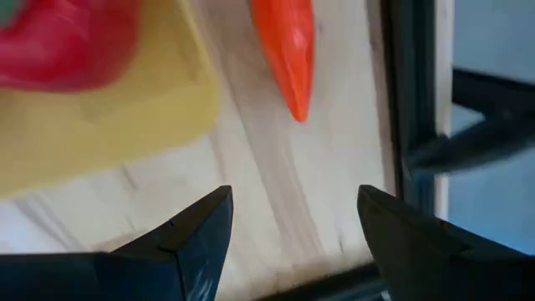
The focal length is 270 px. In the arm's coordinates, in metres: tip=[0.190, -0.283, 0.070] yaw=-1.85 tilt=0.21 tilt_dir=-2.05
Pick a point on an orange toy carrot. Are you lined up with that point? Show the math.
Orange toy carrot: at (282, 16)
Going straight down, the gripper lands at: (262, 136)
Offset right in the image ~ 0.005 m
Offset up in the image ~ 0.069 m
Image right, in the arm's axes = (cos(yaw), sin(yaw)) = (cos(-1.85), sin(-1.85)) = (-0.276, -0.961)
Image up, in the arm's axes = (-sin(yaw), cos(yaw)) = (0.961, -0.276)
Move = offset right * image right + offset up * image up = 0.005 * (-0.276, -0.961) + 0.069 * (0.961, -0.276) = (0.065, -0.024) m
New position = tip + move = (0.190, -0.283) + (0.065, -0.024) = (0.255, -0.307) m
Distance to move = sqrt(0.065**2 + (-0.024)**2) = 0.069 m
Lined up (within 0.02 m)? 0.069 >= 0.02, so no
